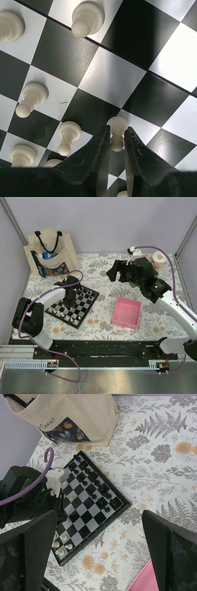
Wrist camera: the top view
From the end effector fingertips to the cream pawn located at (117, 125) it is 4 millimetres.
